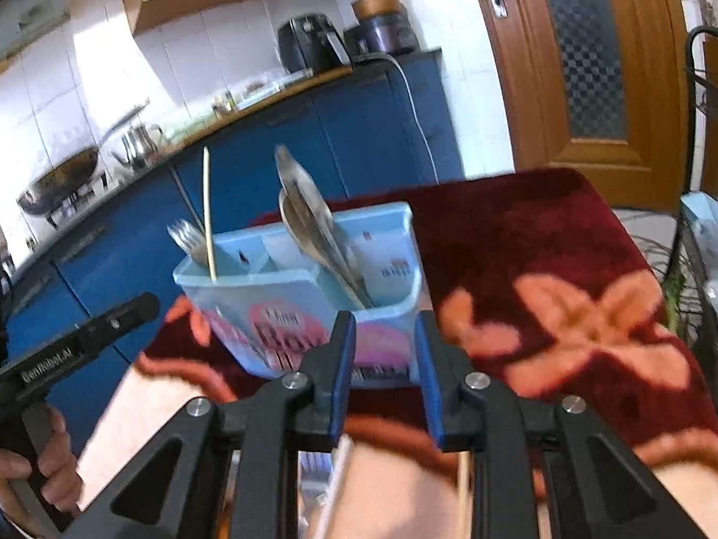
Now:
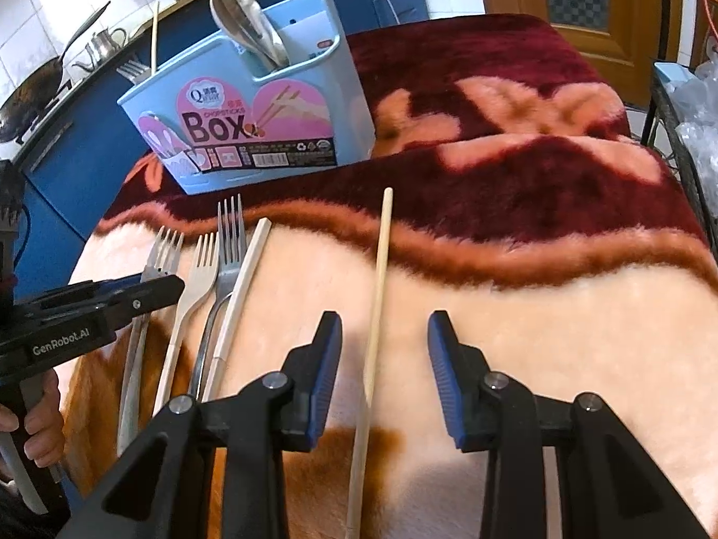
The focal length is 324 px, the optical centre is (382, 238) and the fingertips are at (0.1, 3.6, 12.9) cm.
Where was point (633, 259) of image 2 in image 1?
[655, 465]
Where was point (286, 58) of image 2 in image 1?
[361, 277]
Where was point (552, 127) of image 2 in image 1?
[600, 333]
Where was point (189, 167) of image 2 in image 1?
[255, 359]
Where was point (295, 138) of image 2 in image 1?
[372, 363]
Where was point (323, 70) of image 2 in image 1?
[408, 318]
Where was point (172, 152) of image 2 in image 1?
[237, 342]
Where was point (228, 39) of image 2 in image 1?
[306, 268]
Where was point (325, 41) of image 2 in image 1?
[400, 260]
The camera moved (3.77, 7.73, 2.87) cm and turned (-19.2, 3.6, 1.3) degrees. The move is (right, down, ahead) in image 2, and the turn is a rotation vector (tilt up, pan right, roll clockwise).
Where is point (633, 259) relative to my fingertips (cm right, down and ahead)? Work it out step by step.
Match in image 1: (655, 465)
Lens distortion: too large to triangulate
Depth by eye ~ 11.4 cm
Right of the camera ~ 11.4 cm
Down from the camera ~ 0.9 cm
From the fingertips = (right, down, depth) - fingertips = (11.4, 0.9, 11.4) - (0.1, 3.6, 12.9) = (11.3, -2.7, -1.5) cm
Would the fingertips close on that exact spot? no
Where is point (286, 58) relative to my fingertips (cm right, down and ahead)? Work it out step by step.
Match in image 1: (361, 277)
Lens distortion: too large to triangulate
Depth by eye ~ 19.3 cm
Right of the camera ~ -6.7 cm
Down from the camera ~ -12.6 cm
From the fingertips = (right, down, depth) - fingertips = (-6.7, -12.6, 19.3) - (0.1, 3.6, 12.9) = (-6.8, -16.2, 6.4) cm
Would the fingertips close on that exact spot? no
